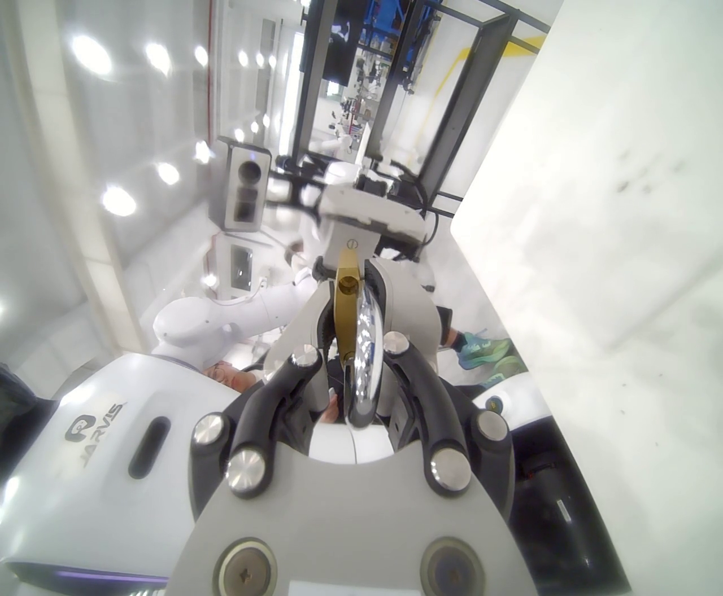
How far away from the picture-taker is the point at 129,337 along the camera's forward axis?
3.468 m

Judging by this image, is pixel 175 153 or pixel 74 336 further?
pixel 175 153

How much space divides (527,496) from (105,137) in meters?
4.292

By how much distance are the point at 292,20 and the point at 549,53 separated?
5614 millimetres

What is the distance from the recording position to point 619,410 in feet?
0.674

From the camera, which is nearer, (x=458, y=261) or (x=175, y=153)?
(x=458, y=261)

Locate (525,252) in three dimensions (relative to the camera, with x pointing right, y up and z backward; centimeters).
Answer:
(22.8, 4.7, -35.6)

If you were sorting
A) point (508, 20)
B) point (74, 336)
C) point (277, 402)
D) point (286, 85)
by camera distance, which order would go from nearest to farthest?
point (277, 402) → point (508, 20) → point (74, 336) → point (286, 85)

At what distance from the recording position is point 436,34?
10.840ft

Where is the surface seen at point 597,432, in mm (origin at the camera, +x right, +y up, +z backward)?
(210, -124, -219)

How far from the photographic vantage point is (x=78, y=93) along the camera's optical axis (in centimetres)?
234.4

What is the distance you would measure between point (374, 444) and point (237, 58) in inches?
228.13

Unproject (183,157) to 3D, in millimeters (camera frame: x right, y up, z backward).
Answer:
(-2493, 1916, -3898)

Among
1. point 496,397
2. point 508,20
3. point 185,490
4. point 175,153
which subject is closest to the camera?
point 185,490

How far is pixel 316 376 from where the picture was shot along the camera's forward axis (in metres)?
0.081

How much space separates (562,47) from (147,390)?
28.85 inches

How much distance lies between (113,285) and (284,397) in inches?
160.94

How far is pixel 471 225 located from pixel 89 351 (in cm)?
467.4

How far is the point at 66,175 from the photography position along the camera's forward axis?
2.418 m

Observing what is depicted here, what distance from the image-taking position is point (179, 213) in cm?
409.6

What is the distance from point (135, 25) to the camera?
263.3cm

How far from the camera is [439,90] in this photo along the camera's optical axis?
3178mm

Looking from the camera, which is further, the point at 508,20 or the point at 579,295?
the point at 508,20
